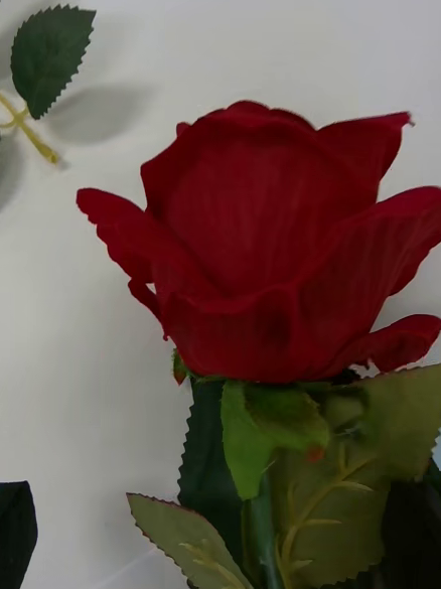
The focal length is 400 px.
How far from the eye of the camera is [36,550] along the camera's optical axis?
13.6cm

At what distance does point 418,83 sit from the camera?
0.490 ft

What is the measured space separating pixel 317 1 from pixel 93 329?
157mm

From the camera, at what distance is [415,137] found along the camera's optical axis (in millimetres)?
146

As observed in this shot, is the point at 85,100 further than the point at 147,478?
Yes

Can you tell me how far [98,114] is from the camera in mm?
159

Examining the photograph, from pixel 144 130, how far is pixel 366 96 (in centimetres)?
8.7

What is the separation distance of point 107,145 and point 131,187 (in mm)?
21

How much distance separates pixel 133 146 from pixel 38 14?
2.05 inches

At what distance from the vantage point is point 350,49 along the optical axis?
154mm

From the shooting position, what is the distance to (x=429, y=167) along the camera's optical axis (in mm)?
144

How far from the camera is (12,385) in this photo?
0.479ft

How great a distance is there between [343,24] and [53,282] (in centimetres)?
15.2

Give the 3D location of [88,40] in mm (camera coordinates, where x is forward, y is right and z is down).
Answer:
(131, -45, -86)

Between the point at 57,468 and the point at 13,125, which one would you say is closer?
the point at 57,468

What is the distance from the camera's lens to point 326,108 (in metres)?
0.15

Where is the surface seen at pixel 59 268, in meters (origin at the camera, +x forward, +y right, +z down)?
(0.151, -0.062, -0.010)

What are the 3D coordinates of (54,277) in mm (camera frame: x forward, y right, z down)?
(151, -64, -7)

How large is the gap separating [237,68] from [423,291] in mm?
111

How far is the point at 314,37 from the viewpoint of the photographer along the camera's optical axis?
0.512ft

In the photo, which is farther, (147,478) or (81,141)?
(81,141)
